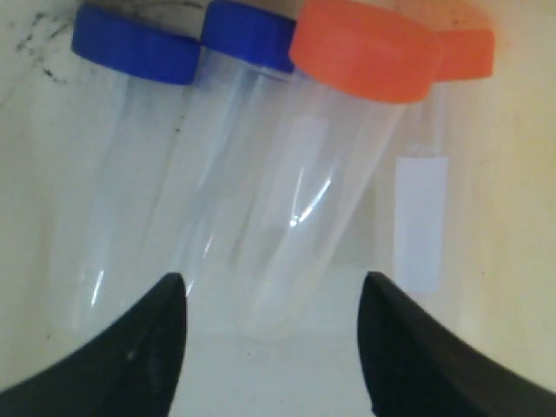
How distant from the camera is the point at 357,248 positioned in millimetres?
161

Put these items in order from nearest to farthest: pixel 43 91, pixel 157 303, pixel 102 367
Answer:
pixel 102 367 < pixel 157 303 < pixel 43 91

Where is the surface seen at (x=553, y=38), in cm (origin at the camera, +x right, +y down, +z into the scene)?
(9.2, -5.0, 14.3)

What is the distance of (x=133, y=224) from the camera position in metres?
0.159

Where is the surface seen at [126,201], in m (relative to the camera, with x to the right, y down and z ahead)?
(-0.055, 0.004, 0.157)

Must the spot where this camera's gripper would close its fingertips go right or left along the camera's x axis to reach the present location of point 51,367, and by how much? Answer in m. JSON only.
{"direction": "left", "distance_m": 0.037}

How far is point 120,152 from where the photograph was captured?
151mm

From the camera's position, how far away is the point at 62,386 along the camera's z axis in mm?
66

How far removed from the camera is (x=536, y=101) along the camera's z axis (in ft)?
0.487

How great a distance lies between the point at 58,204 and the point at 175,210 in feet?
0.139

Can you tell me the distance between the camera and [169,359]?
0.319 feet

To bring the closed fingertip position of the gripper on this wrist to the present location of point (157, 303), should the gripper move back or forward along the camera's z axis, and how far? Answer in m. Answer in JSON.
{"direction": "back", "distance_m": 0.024}

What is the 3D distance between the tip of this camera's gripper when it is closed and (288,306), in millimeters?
51

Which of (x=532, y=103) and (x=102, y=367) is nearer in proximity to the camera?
(x=102, y=367)

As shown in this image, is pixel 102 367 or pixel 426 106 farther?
pixel 426 106

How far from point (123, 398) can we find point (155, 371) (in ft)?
0.061

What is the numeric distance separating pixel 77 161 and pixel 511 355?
184 millimetres

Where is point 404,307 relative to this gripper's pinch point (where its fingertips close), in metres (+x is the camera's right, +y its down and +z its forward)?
(0.029, -0.006, -0.025)

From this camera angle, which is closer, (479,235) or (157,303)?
(157,303)

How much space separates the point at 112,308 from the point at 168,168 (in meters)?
0.063

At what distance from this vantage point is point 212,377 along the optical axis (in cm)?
18.0

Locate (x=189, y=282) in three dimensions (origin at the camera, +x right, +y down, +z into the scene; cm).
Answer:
(-3.4, 3.6, 16.7)

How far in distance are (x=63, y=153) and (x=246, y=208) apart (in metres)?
0.067

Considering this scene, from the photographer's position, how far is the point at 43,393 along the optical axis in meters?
0.064

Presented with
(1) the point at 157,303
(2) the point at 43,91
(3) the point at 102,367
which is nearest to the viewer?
(3) the point at 102,367

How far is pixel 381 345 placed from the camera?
0.319 ft

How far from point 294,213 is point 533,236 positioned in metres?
0.091
